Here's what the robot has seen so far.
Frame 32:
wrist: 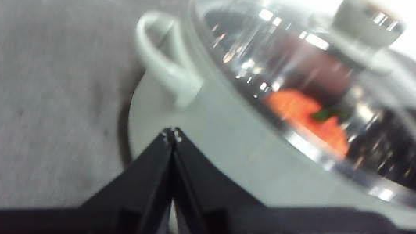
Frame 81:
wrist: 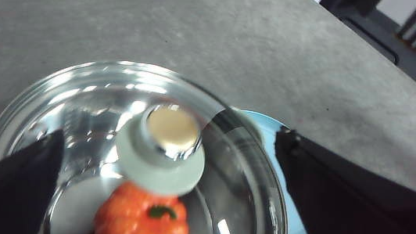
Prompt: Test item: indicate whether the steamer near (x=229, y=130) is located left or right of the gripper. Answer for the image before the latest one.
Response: right

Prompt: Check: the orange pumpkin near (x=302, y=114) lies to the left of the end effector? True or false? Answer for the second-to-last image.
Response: false

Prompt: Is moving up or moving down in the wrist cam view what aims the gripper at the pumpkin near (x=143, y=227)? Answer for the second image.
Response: down

